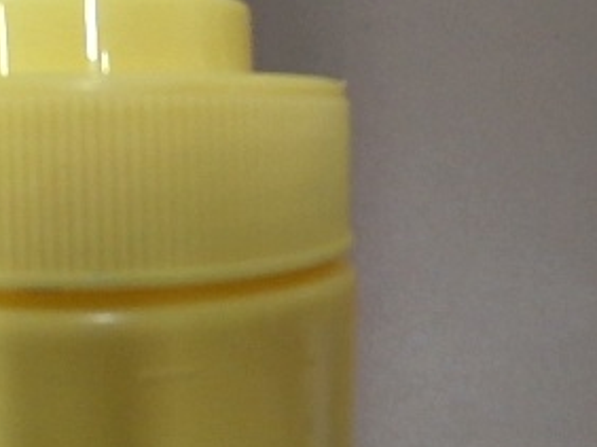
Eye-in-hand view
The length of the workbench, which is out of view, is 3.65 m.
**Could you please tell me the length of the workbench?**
3.65 m

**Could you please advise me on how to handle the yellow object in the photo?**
Hold it gently around its body and keep it upright, without squeezing hard.

**farther from camera: point column 411, row 117 than the yellow squeeze bottle seen at column 100, row 363?**
Yes

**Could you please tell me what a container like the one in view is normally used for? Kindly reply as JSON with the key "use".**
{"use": "holding and dispensing liquids or sauces"}

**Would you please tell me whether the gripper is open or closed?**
Can't tell; no gripper is visible.

**Roughly how far is the yellow squeeze bottle seen at column 100, row 363 from point column 94, row 329 in the actual scene? Give it in centimetres.**
About 0.3 cm

